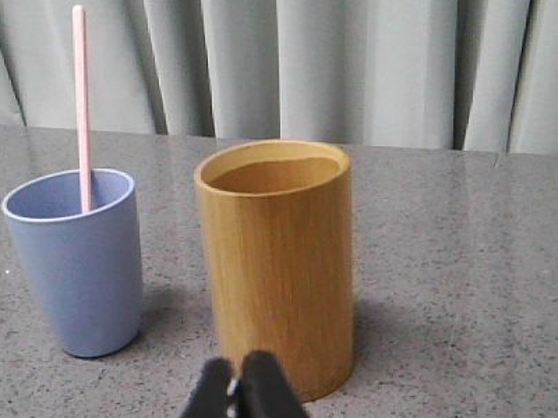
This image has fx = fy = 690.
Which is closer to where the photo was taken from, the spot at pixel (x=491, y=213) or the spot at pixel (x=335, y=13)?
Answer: the spot at pixel (x=491, y=213)
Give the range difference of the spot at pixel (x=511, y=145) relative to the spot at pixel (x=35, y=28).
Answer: -142 mm
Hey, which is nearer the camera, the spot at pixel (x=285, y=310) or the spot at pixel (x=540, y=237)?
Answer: the spot at pixel (x=285, y=310)
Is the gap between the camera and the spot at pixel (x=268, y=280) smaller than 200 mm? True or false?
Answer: false
